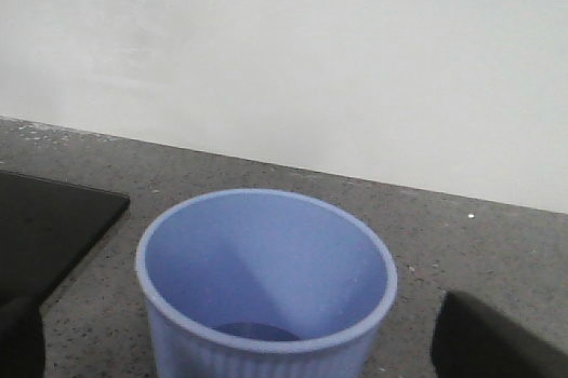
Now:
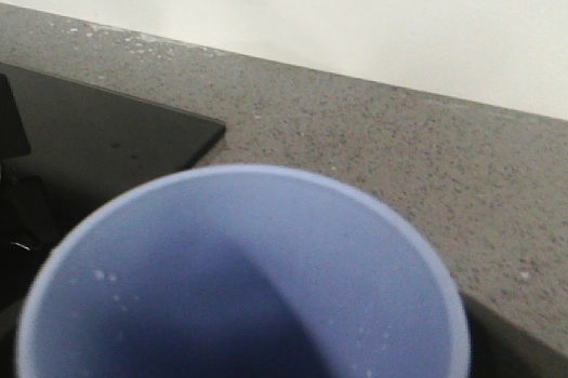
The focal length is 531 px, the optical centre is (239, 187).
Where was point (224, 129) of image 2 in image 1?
[128, 201]
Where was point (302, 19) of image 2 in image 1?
[185, 110]
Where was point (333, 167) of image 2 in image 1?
hidden
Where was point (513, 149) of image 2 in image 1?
[357, 206]
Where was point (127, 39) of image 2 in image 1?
[20, 128]
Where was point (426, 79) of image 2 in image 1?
[288, 156]
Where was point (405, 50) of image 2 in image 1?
[270, 134]
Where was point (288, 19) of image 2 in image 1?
[173, 110]
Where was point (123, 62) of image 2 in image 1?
[20, 148]
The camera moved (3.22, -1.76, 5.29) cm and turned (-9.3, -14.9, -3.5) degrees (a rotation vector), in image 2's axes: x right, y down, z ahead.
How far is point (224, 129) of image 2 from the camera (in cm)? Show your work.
Match in image 1: (128, 201)
Lens distortion: small
Without the rotation = (128, 201) rotated by (9.3, 14.9, 3.5) degrees = (270, 112)
Disparity in x = 270 − 224 = 46 px
Pixels from centre = 270 − 239 = 31 px
Depth = (focal length × move right − pixels from centre × move ahead) ÷ disparity = (531 × 3.22 − 31 × 5.29) ÷ 46 = (1709.82 − 163.99) ÷ 46 = 1545.83 ÷ 46 = 33.6 cm
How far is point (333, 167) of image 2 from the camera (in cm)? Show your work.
Match in image 1: hidden, so can't triangulate
Depth by eye ≈ 31.0 cm
